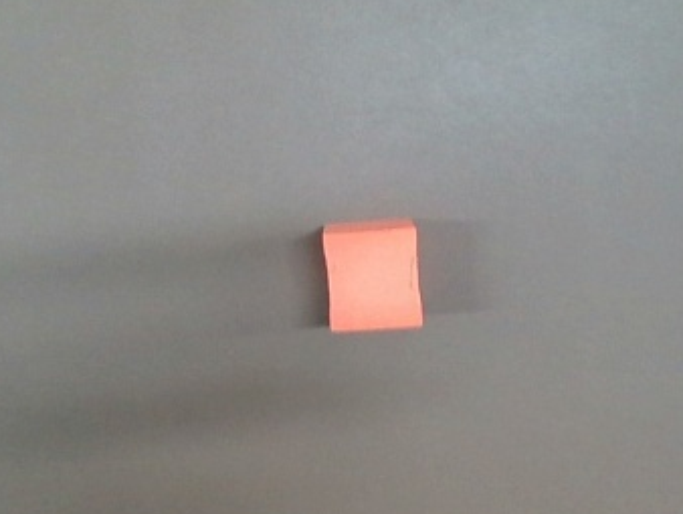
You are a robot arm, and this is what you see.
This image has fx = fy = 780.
I'd like the distance from the camera to the orange block at (372, 278). Report lengths in cm. A rough figure will do. -> ~51 centimetres
How far does the spot at pixel (7, 480) lie from the point of view of this shot in cm? A rough figure will do. -> ~58 centimetres
How far is the spot at pixel (661, 217) from where the picture was taken in cm? A rough figure will do. -> ~54 centimetres
depth of the spot at pixel (114, 37)
Report lengths in cm. A rough figure will do. -> ~53 centimetres
How far is the spot at pixel (7, 480) from the orange block at (372, 278) in cm? A rough figure will do. -> ~32 centimetres
